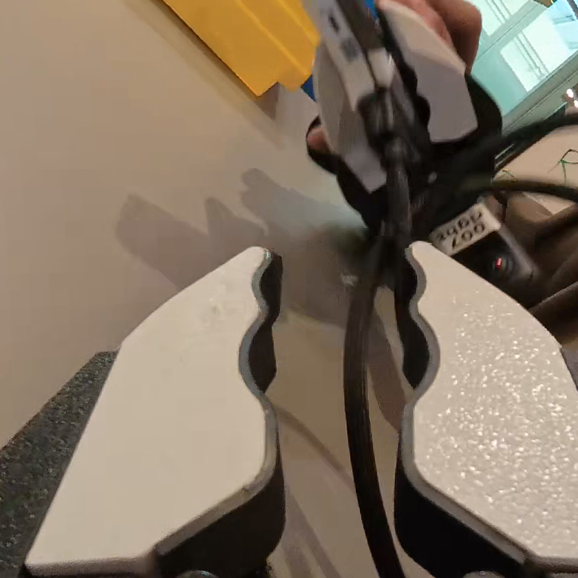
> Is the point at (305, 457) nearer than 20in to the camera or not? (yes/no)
Yes.
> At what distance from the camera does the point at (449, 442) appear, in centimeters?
Maybe 7.4cm.
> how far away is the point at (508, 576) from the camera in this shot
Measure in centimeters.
Maybe 6.1cm.
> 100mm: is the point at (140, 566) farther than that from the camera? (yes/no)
No.
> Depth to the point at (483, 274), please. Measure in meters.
0.305m or so.
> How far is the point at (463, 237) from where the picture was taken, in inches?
Maybe 12.8in.
